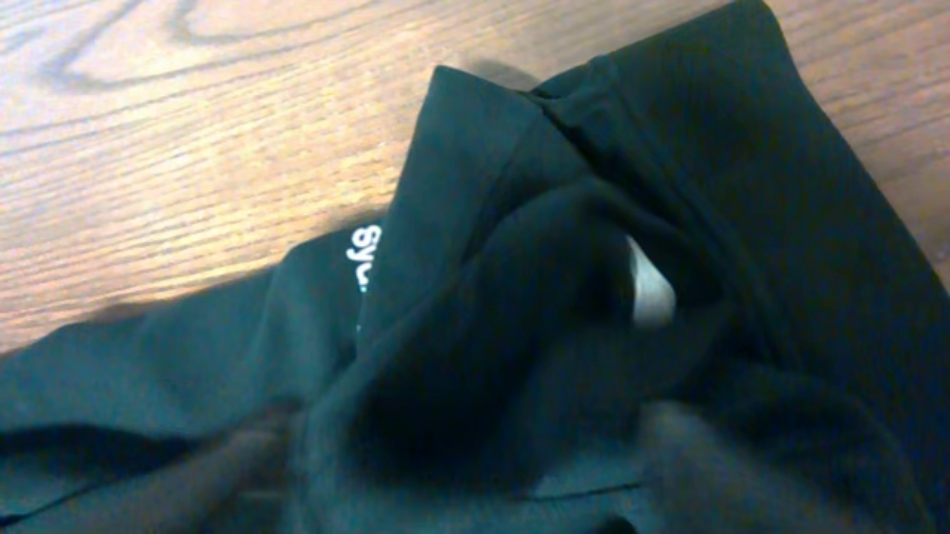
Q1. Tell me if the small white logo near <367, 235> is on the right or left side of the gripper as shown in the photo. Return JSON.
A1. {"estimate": "left"}

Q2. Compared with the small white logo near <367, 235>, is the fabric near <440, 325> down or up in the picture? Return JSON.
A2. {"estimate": "down"}

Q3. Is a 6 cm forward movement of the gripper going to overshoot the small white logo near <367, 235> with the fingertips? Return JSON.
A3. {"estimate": false}

